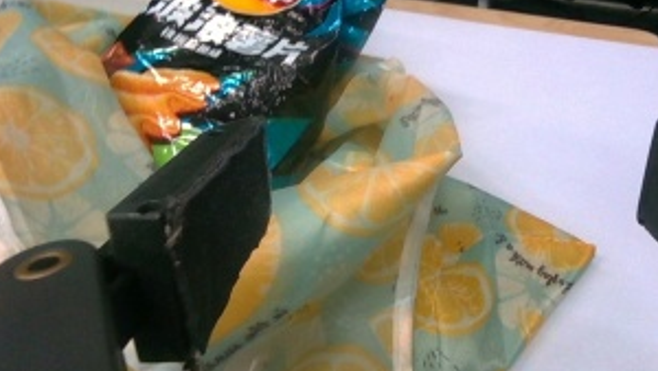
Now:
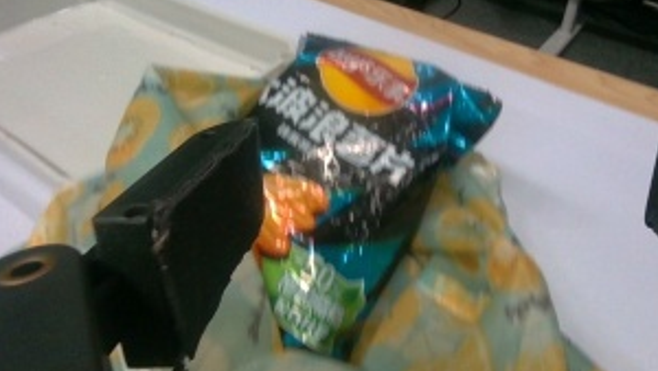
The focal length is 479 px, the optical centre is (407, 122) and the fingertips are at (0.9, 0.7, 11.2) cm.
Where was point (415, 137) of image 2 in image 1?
[307, 29]
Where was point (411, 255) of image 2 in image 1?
[320, 143]
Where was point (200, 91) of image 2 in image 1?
[79, 21]
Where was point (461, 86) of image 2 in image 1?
out of view
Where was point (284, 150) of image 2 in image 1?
[169, 48]
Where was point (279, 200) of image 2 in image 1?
[166, 89]
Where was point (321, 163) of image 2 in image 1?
[210, 56]
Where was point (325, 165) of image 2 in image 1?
[215, 58]
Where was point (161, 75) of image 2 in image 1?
out of view
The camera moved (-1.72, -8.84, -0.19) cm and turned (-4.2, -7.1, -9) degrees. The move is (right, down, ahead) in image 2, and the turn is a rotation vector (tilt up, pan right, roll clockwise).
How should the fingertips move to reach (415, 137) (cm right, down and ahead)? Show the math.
Match in image 1: (307, 29)
Lens distortion: small
Corrected for the turn = (307, 29) rotated by (4.2, 7.1, 9) degrees = (385, -16)
Parallax in y = -16 - 137 = -153 px
Pixels from centre = -16 - 122 = -138 px
Depth = (focal length * move down - pixels from centre * move ahead) / parallax = (479 * (-8.84) - (-138) * (-0.19)) / (-153) = (-4234.36 - 26.22) / (-153) = -4260.58 / (-153) = 27.8 cm
Right of the camera = (x - centre x) * depth / focal length = (415 - 407) * 27.8 / 479 = 0.5 cm
Down from the camera = (y - centre y) * depth / focal length = (137 - 122) * 27.8 / 479 = 0.9 cm
Offset = (right, down, depth) - fingertips = (0.5, 0.9, 27.8) - (0.9, 0.7, 11.2) = (-0.4, 0.2, 16.6) cm
Between the fingers? no
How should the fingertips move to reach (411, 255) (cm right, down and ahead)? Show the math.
Match in image 1: (320, 143)
Lens distortion: small
Corrected for the turn = (320, 143) rotated by (4.2, 7.1, 9) degrees = (381, 99)
Parallax in y = 99 - 255 = -156 px
Pixels from centre = 99 - 122 = -23 px
Depth = (focal length * move down - pixels from centre * move ahead) / parallax = (479 * (-8.84) - (-23) * (-0.19)) / (-156) = (-4234.36 - 4.37) / (-156) = -4238.73 / (-156) = 27.2 cm
Right of the camera = (x - centre x) * depth / focal length = (411 - 407) * 27.2 / 479 = 0.2 cm
Down from the camera = (y - centre y) * depth / focal length = (255 - 122) * 27.2 / 479 = 7.6 cm
Offset = (right, down, depth) - fingertips = (0.2, 7.6, 27.2) - (0.9, 0.7, 11.2) = (-0.7, 6.9, 16.0) cm
Between the fingers? no
